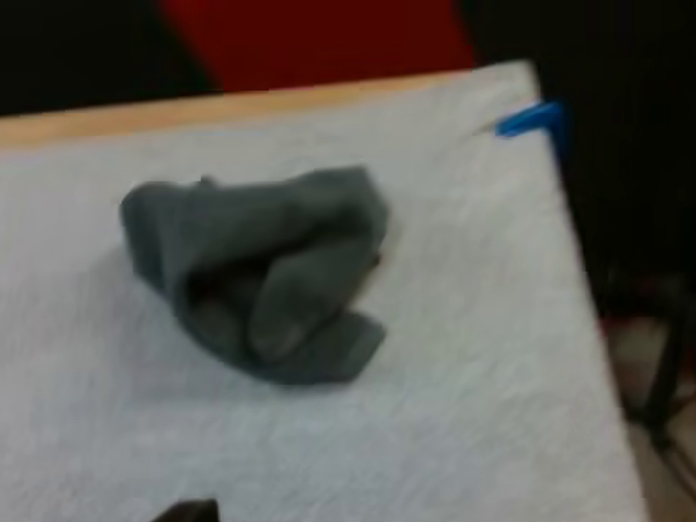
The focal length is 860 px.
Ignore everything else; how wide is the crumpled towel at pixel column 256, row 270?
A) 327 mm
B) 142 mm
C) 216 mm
B
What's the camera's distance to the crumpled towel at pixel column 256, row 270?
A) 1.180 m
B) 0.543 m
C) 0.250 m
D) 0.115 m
B
